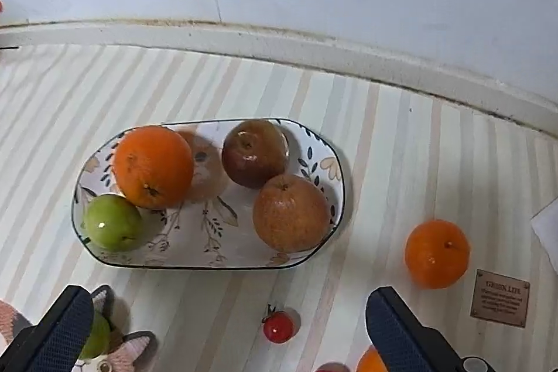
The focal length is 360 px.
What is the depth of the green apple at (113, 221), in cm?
33.6
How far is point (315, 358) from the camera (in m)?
0.290
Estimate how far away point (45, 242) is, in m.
0.384
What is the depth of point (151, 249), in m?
0.349
